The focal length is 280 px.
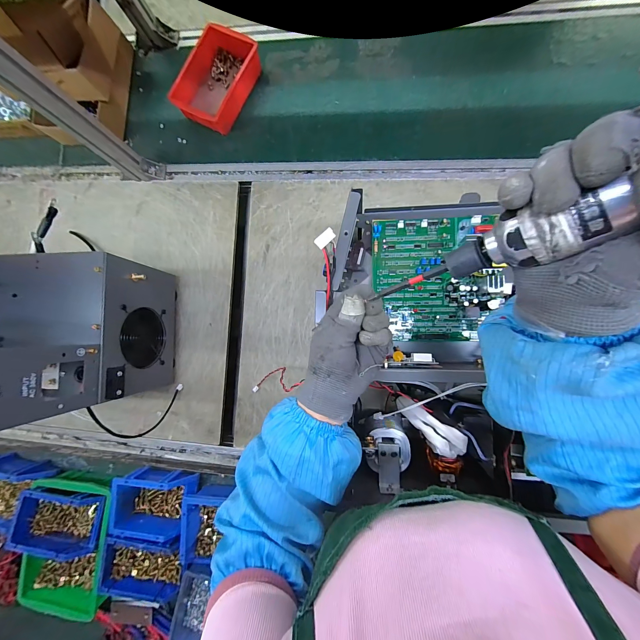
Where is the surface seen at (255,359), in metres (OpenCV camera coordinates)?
(-0.144, 0.087, 0.623)

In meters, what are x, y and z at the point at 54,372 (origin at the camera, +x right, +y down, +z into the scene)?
(-0.418, 0.083, 0.444)

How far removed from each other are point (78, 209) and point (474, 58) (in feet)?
3.229

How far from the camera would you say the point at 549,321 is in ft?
0.612

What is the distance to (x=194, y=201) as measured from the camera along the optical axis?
66.7 centimetres

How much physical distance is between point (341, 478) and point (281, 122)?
2.362 ft

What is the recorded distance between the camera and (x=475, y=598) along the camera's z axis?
0.176m

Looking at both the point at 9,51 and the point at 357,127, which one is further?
the point at 357,127

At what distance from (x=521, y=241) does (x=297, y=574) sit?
32.7cm

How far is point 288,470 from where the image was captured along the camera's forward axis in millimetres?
274

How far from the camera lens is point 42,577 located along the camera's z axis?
0.577 m

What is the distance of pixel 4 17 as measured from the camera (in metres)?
0.623

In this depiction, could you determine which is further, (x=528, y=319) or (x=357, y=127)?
(x=357, y=127)

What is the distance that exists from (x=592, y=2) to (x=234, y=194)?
0.882m

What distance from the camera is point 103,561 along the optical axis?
0.528 m

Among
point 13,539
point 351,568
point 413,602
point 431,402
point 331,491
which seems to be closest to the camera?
point 413,602

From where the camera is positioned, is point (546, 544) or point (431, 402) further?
point (431, 402)

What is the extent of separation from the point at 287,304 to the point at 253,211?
0.229 m

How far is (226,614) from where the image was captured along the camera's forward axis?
0.228 meters

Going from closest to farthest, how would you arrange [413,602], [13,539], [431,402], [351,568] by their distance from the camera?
[413,602]
[351,568]
[431,402]
[13,539]

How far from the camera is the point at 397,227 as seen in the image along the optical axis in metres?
0.419

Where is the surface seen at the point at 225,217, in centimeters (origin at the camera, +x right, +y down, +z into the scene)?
(-21.8, -23.8, 65.3)

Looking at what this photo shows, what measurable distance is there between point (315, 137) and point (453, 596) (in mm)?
754
